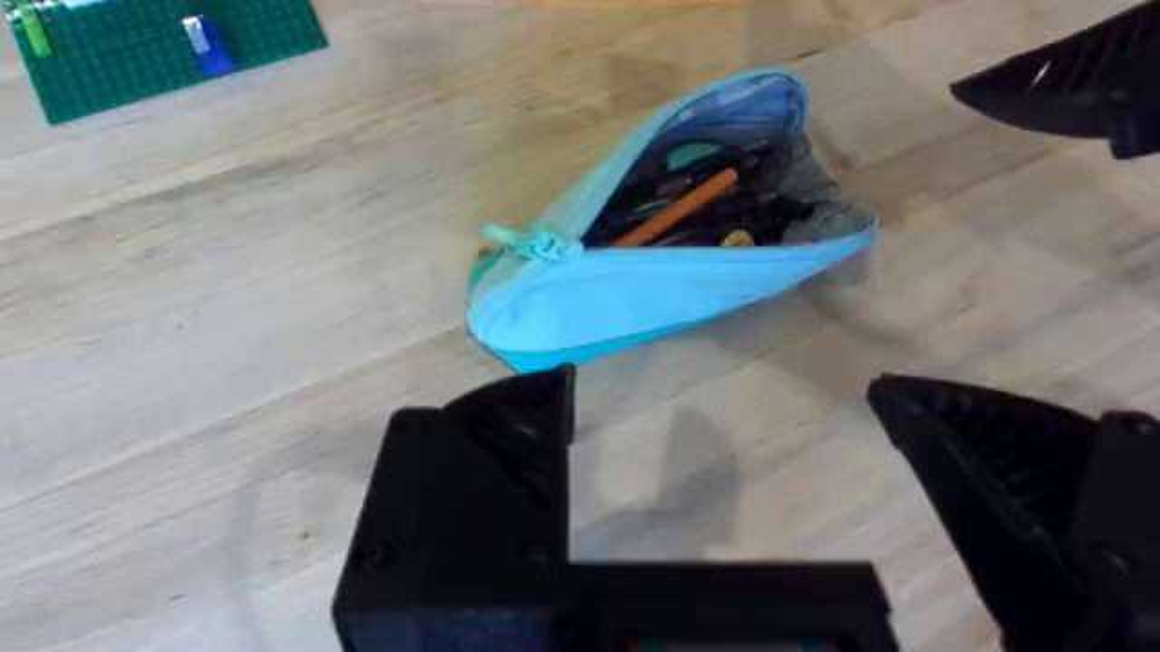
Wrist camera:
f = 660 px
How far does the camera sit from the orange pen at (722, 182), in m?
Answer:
It's 0.385 m away.
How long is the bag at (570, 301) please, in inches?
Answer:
Best guess, 9.0 in.
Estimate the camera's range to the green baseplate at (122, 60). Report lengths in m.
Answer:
Roughly 0.382 m from the viewpoint.
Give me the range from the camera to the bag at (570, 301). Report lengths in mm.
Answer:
Around 340 mm.
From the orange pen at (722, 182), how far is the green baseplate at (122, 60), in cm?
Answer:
~35.5 cm
